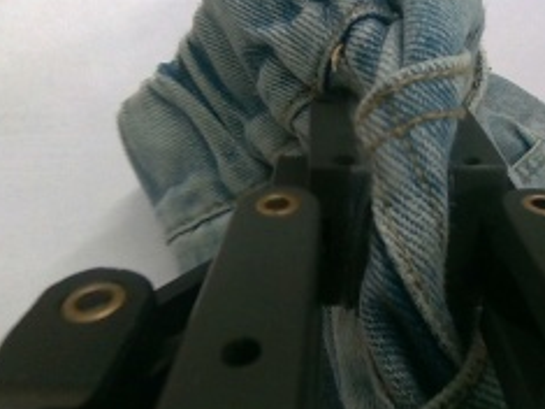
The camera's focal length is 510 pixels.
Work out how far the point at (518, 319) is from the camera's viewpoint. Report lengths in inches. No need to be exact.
3
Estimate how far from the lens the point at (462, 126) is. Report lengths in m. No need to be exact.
0.10
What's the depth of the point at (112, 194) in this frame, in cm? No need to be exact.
21
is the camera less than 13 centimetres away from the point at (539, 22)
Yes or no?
no
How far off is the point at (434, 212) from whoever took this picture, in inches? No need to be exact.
3
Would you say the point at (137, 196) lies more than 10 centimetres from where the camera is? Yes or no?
yes
